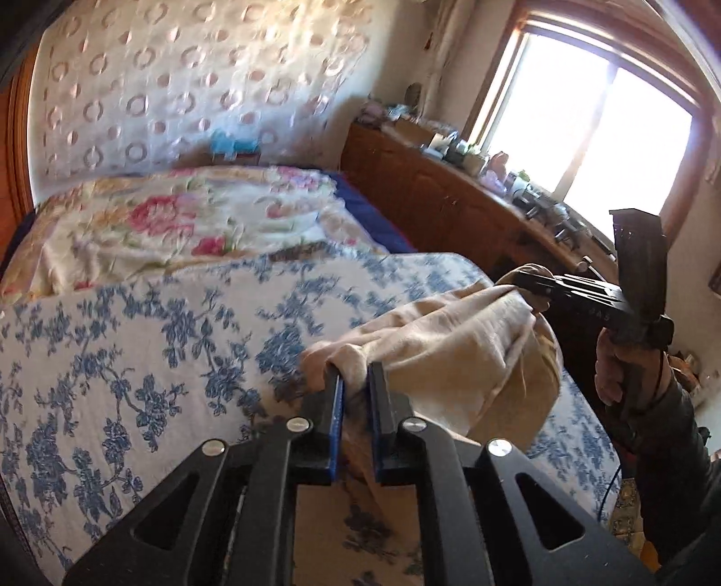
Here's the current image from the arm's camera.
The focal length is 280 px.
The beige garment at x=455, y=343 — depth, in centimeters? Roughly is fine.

16 centimeters.

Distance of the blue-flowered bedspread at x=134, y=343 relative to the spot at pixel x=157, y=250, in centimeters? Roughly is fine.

58 centimeters.

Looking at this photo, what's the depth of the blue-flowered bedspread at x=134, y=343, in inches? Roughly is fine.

6 inches.

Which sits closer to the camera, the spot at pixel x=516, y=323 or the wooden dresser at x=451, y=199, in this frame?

The spot at pixel x=516, y=323.

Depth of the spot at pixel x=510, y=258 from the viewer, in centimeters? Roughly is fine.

117 centimeters.

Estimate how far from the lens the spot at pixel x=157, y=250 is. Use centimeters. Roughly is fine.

59 centimeters.

